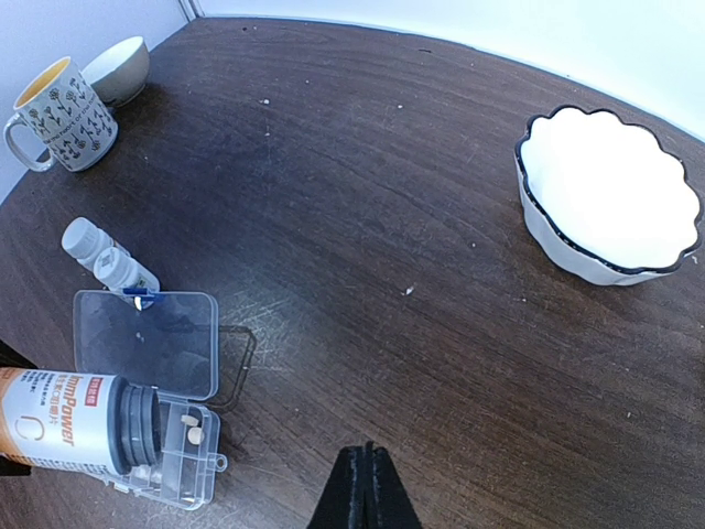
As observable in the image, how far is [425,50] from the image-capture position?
364 mm

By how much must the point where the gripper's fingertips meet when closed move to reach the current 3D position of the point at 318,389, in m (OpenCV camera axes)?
(-0.024, 0.020, 0.117)

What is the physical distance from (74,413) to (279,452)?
11.4 centimetres

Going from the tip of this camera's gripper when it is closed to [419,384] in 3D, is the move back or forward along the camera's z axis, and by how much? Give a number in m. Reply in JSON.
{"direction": "forward", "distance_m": 0.110}

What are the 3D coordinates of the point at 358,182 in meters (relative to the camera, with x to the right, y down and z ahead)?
(0.000, -0.060, 0.279)

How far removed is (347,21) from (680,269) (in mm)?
467

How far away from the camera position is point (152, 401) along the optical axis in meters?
0.153

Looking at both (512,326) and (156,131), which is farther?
(156,131)

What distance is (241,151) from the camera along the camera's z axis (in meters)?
0.318

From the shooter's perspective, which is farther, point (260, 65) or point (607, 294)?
point (260, 65)

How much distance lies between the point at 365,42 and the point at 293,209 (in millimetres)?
253

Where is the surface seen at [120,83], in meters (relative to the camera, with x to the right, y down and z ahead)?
(-0.306, -0.230, 0.376)

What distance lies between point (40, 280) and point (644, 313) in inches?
20.80

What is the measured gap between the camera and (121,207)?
31.4 cm

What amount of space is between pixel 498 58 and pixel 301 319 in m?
0.334

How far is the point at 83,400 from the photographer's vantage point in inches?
5.32

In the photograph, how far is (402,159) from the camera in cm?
28.5

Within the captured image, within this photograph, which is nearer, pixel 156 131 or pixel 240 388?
pixel 240 388

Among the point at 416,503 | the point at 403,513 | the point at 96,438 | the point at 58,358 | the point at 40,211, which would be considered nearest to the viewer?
the point at 403,513

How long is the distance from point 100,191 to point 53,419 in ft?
0.960

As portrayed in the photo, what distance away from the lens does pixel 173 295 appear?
240mm

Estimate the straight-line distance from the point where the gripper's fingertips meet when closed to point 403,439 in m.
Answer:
0.108

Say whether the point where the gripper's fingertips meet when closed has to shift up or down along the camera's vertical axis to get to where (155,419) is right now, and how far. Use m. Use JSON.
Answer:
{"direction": "down", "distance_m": 0.022}

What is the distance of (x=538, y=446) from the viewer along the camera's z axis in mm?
173

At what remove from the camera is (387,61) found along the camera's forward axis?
36.1cm

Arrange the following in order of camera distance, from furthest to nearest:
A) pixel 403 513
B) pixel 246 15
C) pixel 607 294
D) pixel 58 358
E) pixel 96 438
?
pixel 246 15 > pixel 58 358 > pixel 607 294 > pixel 96 438 > pixel 403 513

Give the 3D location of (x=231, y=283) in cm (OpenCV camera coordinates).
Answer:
(-8.8, 1.5, 25.2)
